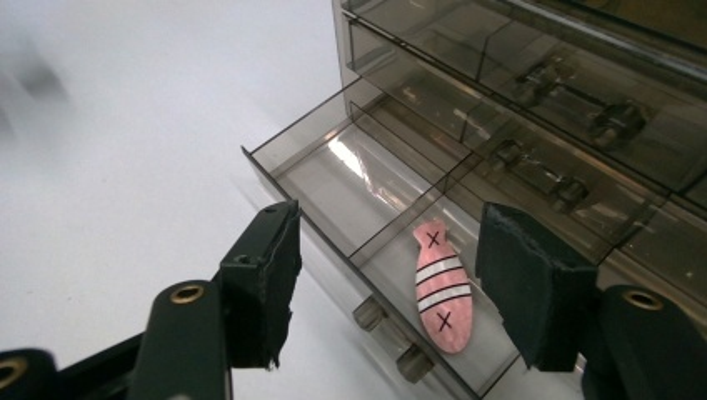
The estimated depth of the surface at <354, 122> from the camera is 222 mm.
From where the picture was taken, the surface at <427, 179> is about 196 mm away.
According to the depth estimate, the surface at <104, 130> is 243 mm from the camera.
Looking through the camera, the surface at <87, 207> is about 208 mm away.
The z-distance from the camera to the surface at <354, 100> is 208 mm.
